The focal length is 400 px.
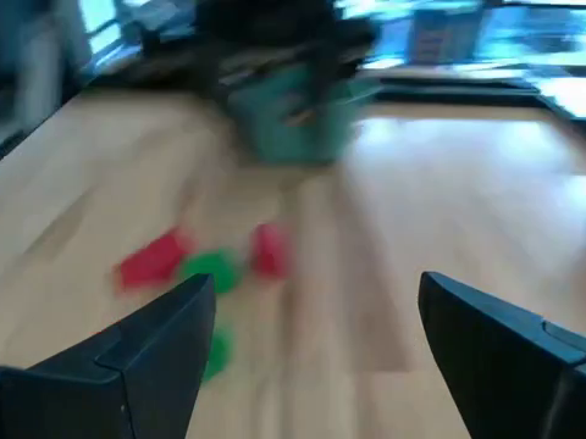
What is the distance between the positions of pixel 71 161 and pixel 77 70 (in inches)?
8.61

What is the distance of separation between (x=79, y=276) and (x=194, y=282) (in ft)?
0.839

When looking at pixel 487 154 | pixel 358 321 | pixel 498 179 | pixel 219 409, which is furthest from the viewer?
pixel 487 154

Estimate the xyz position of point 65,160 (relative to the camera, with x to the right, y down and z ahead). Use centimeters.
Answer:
(-26.1, -6.8, 44.8)

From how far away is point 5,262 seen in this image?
1.037ft

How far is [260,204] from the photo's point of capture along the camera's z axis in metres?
0.396

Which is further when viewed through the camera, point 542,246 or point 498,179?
point 498,179

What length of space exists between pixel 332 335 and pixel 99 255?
20.3 centimetres

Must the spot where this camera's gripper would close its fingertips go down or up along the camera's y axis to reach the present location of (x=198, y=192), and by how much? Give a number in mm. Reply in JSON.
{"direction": "up", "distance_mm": 47}

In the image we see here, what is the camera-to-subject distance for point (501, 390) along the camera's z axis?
0.240 ft

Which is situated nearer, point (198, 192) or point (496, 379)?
point (496, 379)

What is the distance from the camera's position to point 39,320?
27.5 cm

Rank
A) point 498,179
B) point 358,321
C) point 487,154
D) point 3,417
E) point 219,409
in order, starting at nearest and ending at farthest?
point 3,417
point 219,409
point 358,321
point 498,179
point 487,154

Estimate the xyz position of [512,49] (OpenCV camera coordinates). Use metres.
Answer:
(1.692, -1.317, 3.087)

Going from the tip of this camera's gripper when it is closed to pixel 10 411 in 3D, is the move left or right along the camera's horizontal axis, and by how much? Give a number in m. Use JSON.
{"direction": "left", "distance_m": 0.036}

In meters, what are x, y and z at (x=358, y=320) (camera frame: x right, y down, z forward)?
(0.047, 0.073, 0.289)

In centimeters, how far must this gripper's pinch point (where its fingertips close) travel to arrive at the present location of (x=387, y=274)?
23.0

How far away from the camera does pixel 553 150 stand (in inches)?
20.43

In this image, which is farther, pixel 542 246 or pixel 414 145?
pixel 414 145

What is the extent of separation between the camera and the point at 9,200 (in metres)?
0.382

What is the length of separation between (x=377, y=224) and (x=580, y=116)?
1.316ft

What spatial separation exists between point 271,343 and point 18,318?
179 millimetres

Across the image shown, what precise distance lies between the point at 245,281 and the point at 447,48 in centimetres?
328.1

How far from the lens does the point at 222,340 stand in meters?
0.262

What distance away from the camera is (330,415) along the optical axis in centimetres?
23.4

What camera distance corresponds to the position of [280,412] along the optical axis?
233 millimetres

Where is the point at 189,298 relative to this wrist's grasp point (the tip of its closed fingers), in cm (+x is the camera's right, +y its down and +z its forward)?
(-3.1, -0.1, -2.2)
